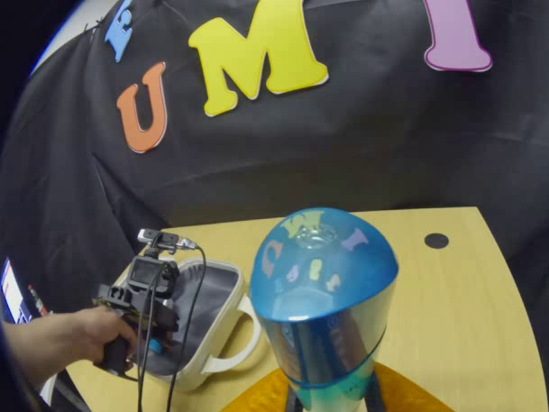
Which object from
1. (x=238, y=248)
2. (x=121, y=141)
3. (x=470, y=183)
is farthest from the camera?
(x=121, y=141)

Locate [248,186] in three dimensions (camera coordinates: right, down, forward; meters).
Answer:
(-0.075, -0.064, 0.804)

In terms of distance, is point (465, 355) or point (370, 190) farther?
point (370, 190)

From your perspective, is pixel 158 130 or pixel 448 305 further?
pixel 158 130

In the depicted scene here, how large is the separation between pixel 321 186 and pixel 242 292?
36.5 centimetres

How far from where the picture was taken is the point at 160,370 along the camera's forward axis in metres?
0.382

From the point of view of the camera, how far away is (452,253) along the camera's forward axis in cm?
46.3

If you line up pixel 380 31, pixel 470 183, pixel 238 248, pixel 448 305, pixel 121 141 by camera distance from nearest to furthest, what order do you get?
pixel 448 305
pixel 380 31
pixel 470 183
pixel 238 248
pixel 121 141

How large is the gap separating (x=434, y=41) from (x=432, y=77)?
0.096 m

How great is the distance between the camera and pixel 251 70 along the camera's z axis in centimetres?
62.6

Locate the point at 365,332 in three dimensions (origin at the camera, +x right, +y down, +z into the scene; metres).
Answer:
(0.023, 0.037, 0.065)

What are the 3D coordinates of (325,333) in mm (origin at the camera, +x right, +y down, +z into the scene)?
(11, 34, 60)

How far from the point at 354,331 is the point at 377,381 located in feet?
0.210

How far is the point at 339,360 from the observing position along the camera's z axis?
66 mm

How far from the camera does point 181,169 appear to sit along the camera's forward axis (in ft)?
2.926

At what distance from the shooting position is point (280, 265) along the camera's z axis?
0.230ft

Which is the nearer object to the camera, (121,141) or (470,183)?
(470,183)

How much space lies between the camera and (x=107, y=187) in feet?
3.670

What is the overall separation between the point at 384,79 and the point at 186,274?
2.106 ft

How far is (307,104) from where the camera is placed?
0.609m

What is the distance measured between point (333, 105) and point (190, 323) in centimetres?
57.9

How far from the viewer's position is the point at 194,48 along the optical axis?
66.3cm

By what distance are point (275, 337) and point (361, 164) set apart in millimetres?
621
